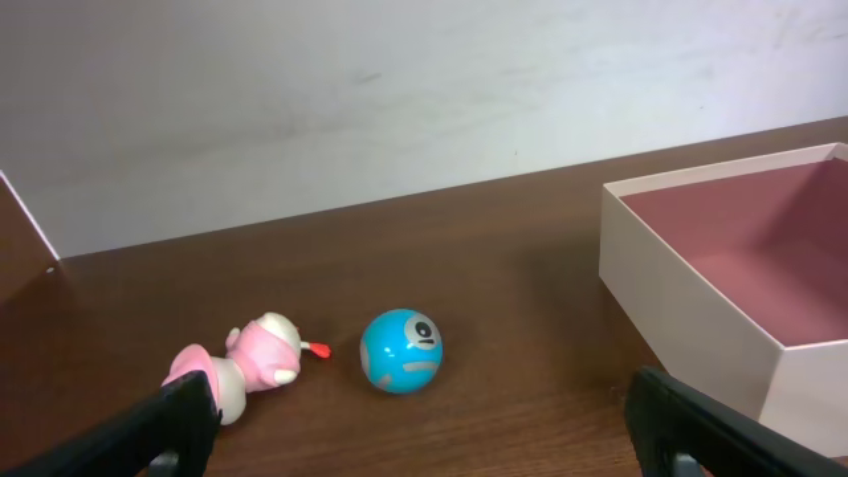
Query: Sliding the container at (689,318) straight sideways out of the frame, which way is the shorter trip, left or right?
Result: right
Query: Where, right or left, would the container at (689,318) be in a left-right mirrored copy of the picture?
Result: left
